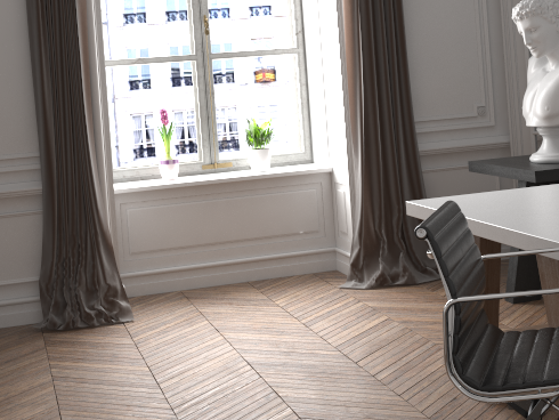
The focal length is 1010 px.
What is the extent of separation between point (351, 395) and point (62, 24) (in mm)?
2801

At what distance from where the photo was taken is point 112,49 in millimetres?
9406

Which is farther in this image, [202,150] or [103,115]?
[202,150]

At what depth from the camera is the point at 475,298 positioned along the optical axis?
2626 mm

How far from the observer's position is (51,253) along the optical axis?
230 inches

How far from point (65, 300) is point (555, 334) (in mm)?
3479

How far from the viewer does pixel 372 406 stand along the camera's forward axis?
4140 millimetres

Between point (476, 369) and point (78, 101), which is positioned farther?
point (78, 101)

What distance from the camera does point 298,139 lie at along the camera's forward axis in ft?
23.5

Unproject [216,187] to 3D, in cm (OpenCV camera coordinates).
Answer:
(-41, -15, 656)

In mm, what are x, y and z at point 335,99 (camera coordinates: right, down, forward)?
(365, -710, 6486)

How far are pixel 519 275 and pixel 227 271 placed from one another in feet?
6.40

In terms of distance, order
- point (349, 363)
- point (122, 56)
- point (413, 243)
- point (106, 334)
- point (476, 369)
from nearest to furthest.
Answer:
point (476, 369)
point (349, 363)
point (106, 334)
point (413, 243)
point (122, 56)

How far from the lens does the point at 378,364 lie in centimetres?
469

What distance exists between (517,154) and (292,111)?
360 centimetres

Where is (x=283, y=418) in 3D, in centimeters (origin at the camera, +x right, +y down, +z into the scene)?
(2, 80, 409)

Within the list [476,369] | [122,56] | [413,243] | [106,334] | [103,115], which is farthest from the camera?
[122,56]

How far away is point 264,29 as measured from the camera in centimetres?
970

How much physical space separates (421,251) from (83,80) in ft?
7.72

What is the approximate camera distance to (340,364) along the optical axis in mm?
4730

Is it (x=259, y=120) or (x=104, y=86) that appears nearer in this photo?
(x=104, y=86)

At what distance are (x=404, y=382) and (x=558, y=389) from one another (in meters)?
1.83

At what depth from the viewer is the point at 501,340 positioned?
3.08 meters
